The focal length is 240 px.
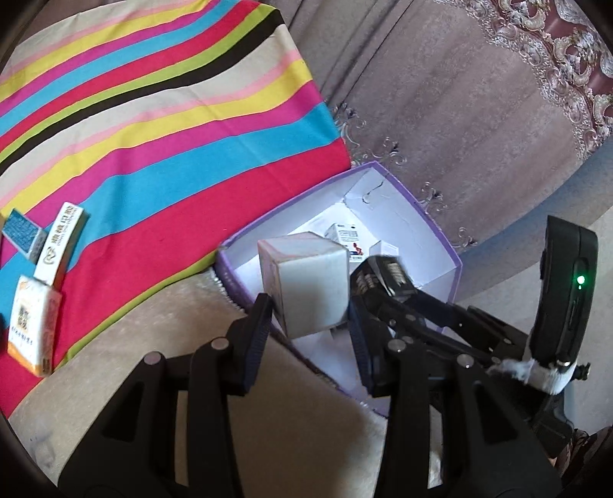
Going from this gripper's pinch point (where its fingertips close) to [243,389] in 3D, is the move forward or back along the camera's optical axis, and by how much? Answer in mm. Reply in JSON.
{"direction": "back", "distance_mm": 67}

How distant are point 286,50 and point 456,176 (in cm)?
78.3

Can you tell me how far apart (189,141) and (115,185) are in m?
0.11

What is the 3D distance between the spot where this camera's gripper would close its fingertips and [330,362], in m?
0.20

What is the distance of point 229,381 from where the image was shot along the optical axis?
2.49 inches

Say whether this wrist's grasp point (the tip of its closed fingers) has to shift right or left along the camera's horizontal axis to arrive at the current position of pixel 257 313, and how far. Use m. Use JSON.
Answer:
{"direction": "left", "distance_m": 0.023}

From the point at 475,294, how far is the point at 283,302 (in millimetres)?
1028

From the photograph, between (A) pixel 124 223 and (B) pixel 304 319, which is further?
(A) pixel 124 223

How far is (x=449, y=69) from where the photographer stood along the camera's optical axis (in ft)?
1.88

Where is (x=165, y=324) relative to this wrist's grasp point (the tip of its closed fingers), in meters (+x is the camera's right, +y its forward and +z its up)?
(-0.105, 0.011, -0.027)

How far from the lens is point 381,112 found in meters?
0.83

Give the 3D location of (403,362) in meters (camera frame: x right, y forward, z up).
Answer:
(0.030, 0.064, -0.039)

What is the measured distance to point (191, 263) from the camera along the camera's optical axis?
17.9 cm

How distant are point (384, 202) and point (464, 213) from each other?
26.30 inches

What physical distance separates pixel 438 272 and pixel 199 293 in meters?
0.38

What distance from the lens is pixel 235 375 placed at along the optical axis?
0.217 ft

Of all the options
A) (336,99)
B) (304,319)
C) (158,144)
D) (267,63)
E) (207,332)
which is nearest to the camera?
(304,319)

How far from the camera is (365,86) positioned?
30.99 inches

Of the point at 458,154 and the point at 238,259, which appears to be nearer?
the point at 238,259

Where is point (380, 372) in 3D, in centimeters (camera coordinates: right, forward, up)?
(2.3, 6.6, -4.3)

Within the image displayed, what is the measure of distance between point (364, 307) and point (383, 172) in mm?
308

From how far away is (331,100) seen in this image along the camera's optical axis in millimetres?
904

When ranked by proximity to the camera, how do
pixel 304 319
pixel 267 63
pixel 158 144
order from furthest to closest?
pixel 267 63 > pixel 158 144 > pixel 304 319

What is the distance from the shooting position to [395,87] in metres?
0.74

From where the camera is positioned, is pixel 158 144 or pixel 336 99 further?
pixel 336 99

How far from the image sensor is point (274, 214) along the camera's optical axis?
0.23 m

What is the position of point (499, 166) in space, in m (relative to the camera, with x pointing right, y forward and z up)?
(0.717, 0.642, 0.276)
